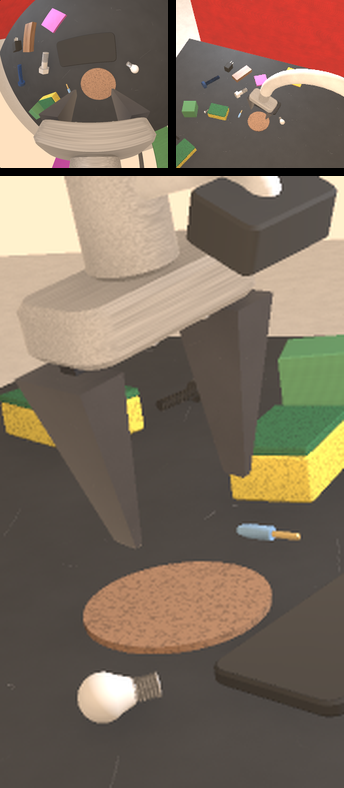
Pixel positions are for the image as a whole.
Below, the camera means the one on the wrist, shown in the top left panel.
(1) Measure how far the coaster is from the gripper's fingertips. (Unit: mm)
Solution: The gap from the gripper tips to the coaster is around 55mm.
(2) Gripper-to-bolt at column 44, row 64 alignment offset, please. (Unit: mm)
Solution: The in-plane displacement between the gripper axis and the bolt at column 44, row 64 amounts to 141mm left and 60mm up.
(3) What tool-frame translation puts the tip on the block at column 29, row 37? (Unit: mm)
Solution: Using the gripper's own axes, the move from the fingertips to the block at column 29, row 37 is 203mm left, 157mm up and 52mm forward.
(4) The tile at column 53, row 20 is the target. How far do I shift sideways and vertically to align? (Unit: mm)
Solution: The alignment correction needed for the tile at column 53, row 20 in the end effector's frame is 110mm left and 187mm up.
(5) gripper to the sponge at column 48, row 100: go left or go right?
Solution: The lateral correction needed for the sponge at column 48, row 100 is to the left.
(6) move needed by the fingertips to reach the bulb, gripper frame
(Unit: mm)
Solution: To touch the bulb, the robot must shift its gripper 95mm right, 53mm up and 25mm forward.
